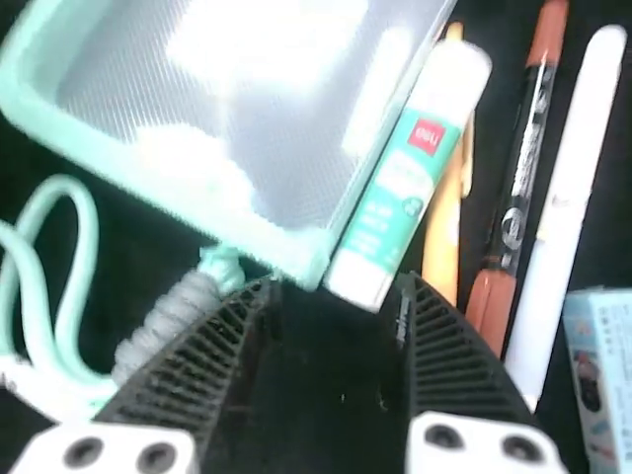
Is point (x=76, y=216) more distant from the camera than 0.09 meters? yes
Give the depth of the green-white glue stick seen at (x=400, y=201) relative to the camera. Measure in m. Its depth is about 0.130 meters.
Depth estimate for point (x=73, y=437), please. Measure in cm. Maybe 7.4 centimeters.
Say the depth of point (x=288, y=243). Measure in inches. Maybe 5.2 inches.
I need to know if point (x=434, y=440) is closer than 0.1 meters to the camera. yes
